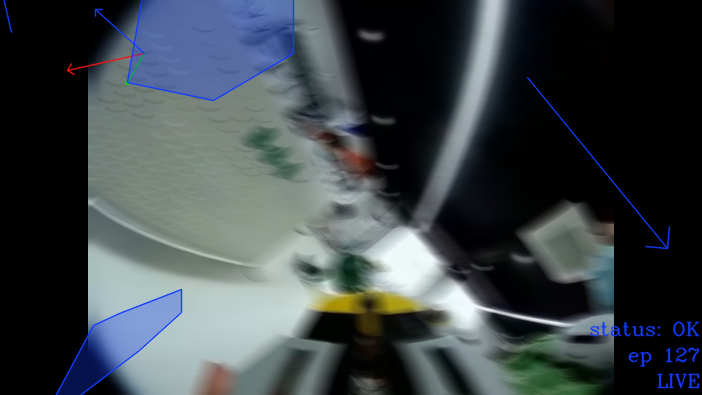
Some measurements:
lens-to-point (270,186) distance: 37.8 cm
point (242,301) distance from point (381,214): 197.4 cm
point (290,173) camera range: 38.6 cm
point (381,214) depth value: 224.8 cm
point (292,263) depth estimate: 89.2 cm
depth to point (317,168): 42.6 cm
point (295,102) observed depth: 206.4 cm
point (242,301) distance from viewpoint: 38.5 cm
